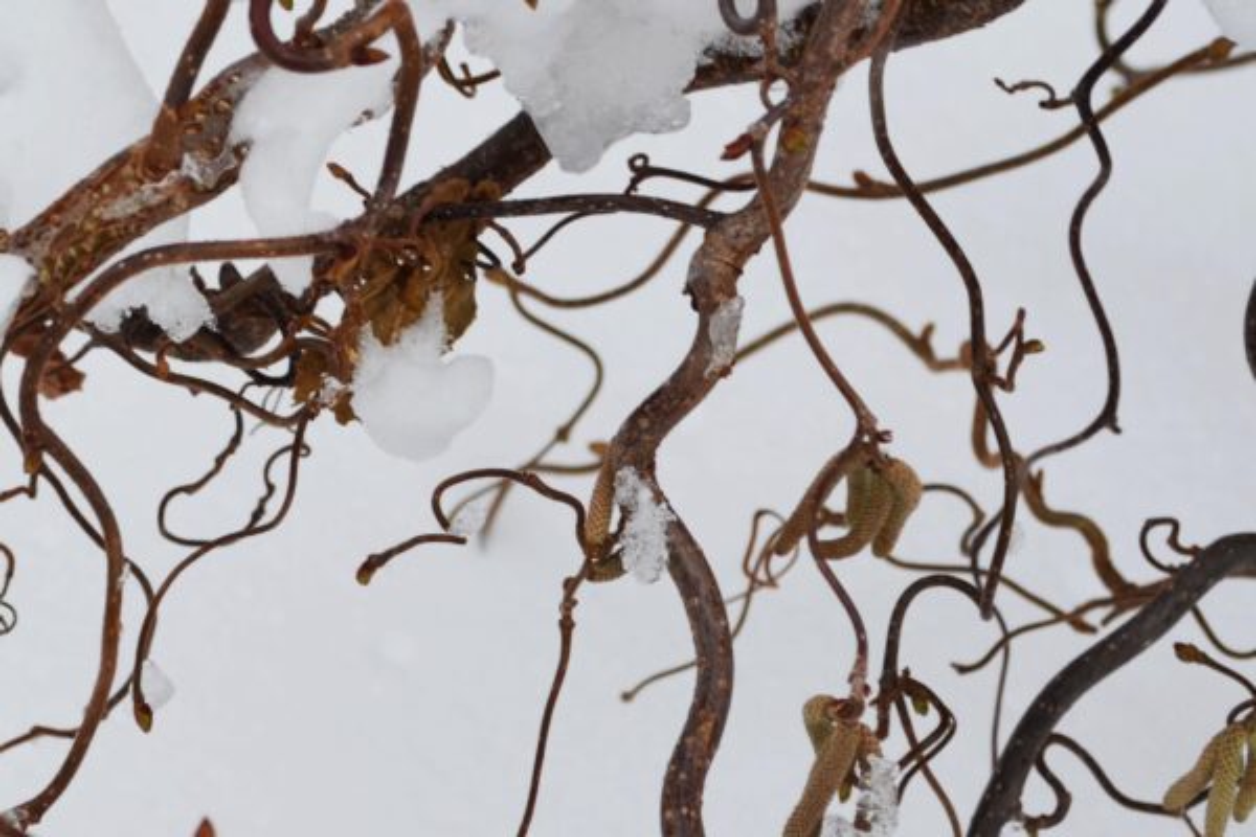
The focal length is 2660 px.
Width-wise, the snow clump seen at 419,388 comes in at 40 mm.
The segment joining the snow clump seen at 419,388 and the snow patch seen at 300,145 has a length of 111 mm.
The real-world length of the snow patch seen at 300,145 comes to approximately 72 mm.
